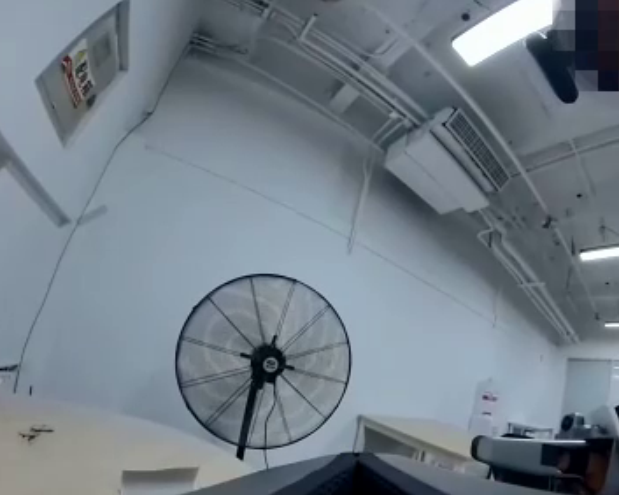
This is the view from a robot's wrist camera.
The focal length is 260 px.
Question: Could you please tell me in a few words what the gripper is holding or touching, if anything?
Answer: Nothing that can be seen

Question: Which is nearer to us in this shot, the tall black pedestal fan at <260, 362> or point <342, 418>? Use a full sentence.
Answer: Of the tall black pedestal fan at <260, 362> and point <342, 418>, the camera is closer to the tall black pedestal fan at <260, 362>.

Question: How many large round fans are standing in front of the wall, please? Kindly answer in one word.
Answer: One

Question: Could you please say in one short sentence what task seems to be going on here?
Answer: No clear task is under way; the camera is just viewing a room from a low, tilted angle.

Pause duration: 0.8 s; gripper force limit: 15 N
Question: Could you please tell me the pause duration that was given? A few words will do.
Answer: 0.8 s

